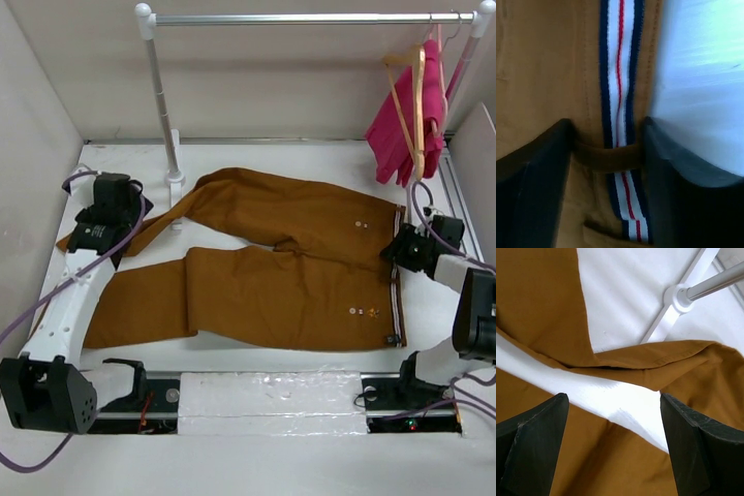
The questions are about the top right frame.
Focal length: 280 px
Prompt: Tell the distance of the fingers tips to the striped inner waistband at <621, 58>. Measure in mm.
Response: 36 millimetres

